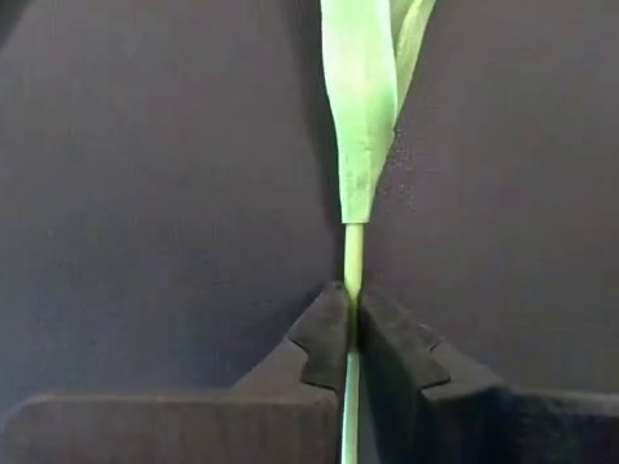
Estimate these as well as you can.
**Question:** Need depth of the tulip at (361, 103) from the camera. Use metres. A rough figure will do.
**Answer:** Roughly 0.09 metres.

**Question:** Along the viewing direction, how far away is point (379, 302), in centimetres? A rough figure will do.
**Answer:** Estimated at 9 centimetres.

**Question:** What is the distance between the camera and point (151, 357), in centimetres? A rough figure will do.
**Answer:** It's about 9 centimetres away.

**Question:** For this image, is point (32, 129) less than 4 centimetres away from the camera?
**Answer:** no

